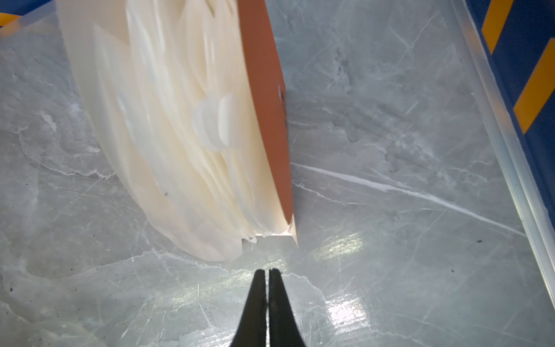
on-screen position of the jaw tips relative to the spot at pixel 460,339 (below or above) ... Above
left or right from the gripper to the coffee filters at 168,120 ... Left
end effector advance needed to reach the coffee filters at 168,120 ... 0.010 meters
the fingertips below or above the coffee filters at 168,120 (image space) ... Below
